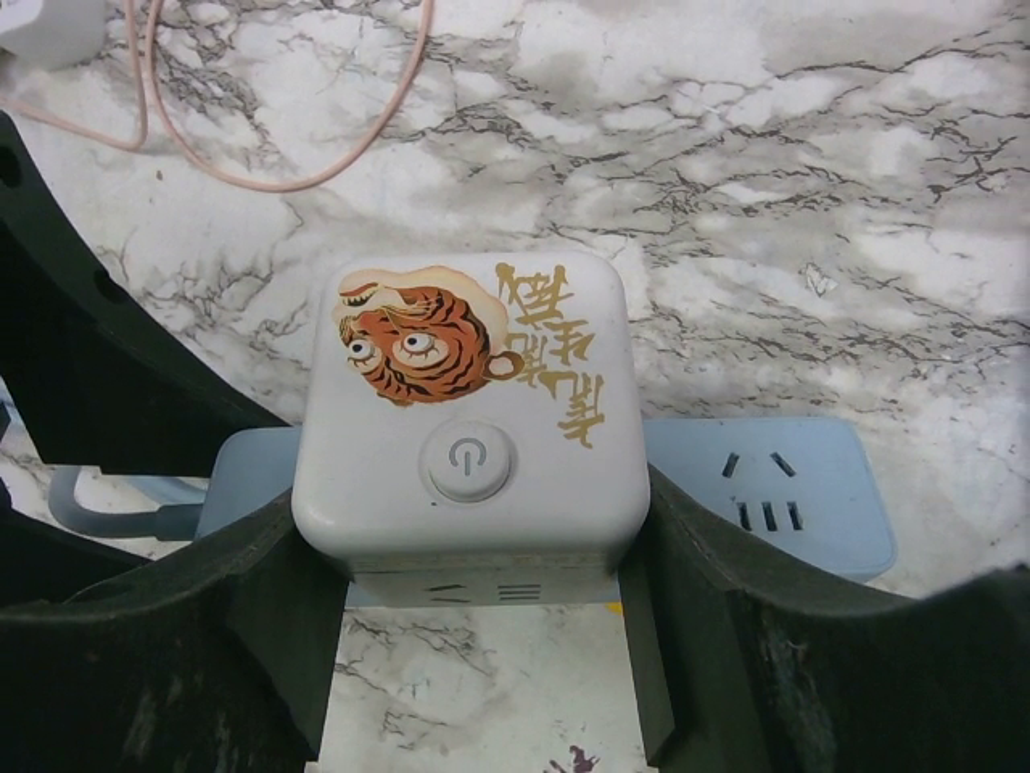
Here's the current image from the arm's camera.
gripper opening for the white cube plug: 5.5 cm.
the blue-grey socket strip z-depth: 14.9 cm.
